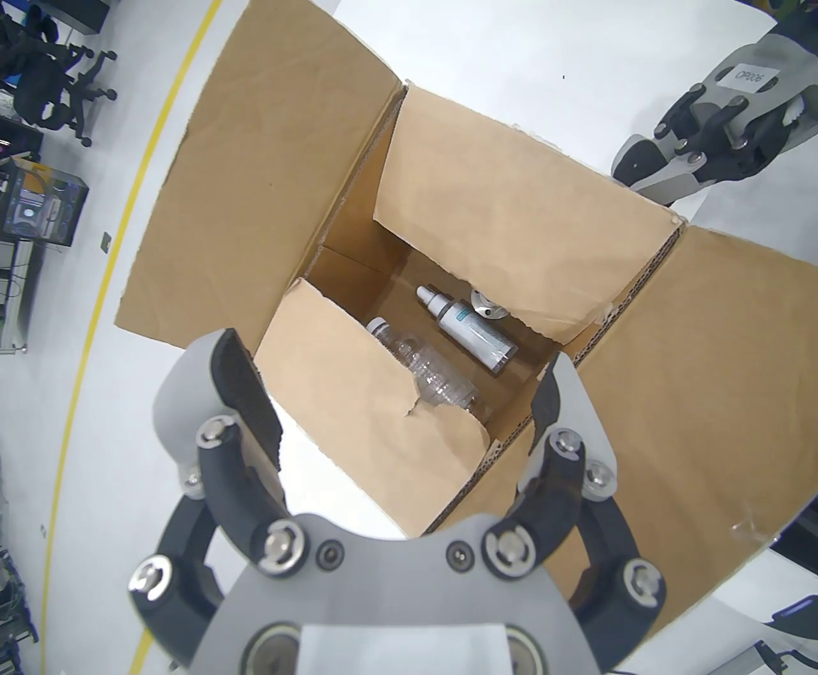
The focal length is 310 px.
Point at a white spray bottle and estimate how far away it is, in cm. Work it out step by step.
Location: (471, 330)
Edges: (418, 287), (507, 362)
Span in the image = sqrt((507 - 418)**2 + (362 - 287)**2) = 116 px
Physical span ~ 14.0 cm
Distance = focal length * physical span / span in the image = 310 * 14.0 / 116 = 37.4 cm
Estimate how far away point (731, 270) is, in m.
0.151
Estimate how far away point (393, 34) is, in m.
0.424
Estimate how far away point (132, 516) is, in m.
1.768
